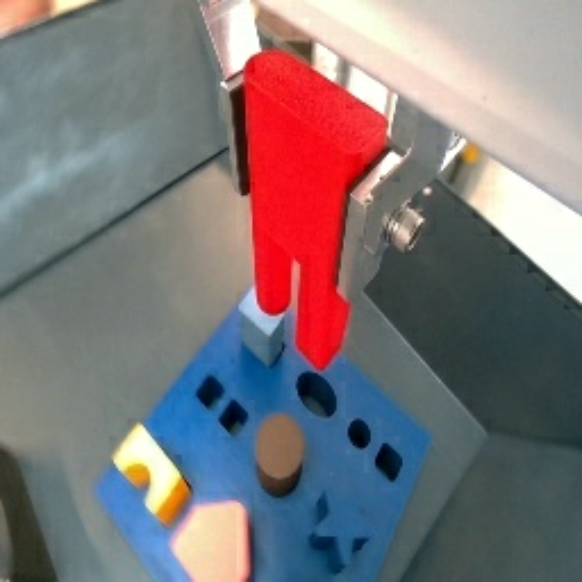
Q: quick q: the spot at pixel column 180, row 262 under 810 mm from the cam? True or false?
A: True
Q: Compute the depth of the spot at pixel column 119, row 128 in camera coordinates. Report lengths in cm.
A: 51.4
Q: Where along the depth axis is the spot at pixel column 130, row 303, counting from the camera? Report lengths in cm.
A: 46.2
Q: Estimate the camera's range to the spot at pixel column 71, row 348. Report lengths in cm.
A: 43.1
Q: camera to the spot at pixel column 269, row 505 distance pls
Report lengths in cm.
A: 31.7
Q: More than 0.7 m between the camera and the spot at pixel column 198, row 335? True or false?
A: False
